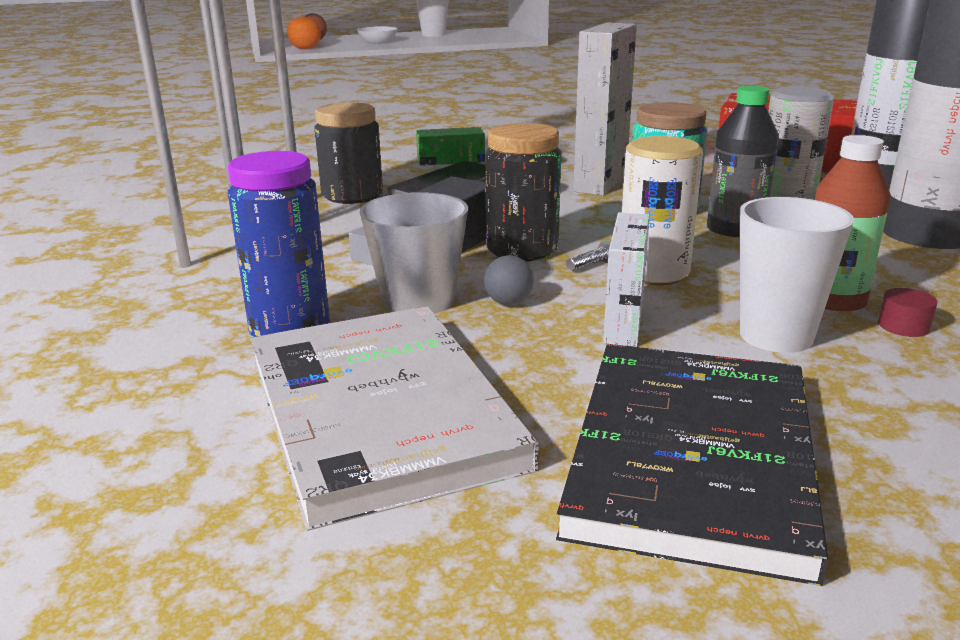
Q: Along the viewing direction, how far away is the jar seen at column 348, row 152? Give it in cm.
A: approx. 94.4 cm
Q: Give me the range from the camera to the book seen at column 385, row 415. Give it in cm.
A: approx. 52.6 cm
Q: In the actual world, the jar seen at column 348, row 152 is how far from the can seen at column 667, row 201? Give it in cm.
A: approx. 39.5 cm
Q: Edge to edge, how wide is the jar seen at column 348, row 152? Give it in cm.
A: approx. 7.1 cm
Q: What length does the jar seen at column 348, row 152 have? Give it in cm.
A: approx. 11.3 cm
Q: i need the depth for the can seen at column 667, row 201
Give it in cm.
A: approx. 71.6 cm
